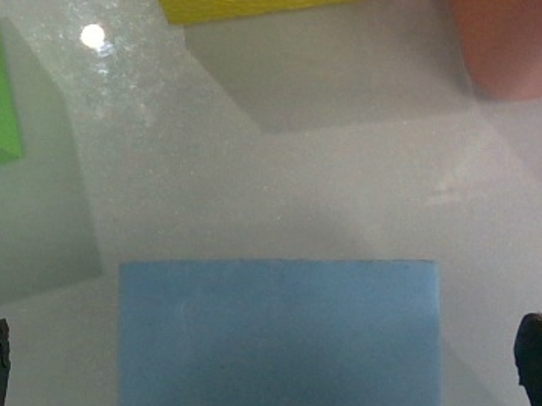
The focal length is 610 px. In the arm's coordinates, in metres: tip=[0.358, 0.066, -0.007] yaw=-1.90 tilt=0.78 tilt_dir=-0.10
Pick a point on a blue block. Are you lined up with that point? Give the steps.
Blue block: at (280, 382)
Going straight down, the gripper lands at: (240, 336)
Error right in the image ≈ 0.007 m
Error up in the image ≈ -0.007 m
Image right, in the arm's axes = (cos(yaw), sin(yaw)) = (cos(-1.90), sin(-1.90)) = (-0.323, -0.946)
Image up, in the arm's axes = (-sin(yaw), cos(yaw)) = (0.946, -0.323)
Move = error right × image right + error up × image up = 0.007 × (-0.323, -0.946) + (-0.007) × (0.946, -0.323) = (-0.009, -0.004) m
New position = tip + move = (0.358, 0.066) + (-0.009, -0.004) = (0.349, 0.062) m
Length of the move = √((-0.009)² + (-0.004)²) = 0.010 m
Lined up (within 0.02 m)? 0.010 < 0.02, so yes
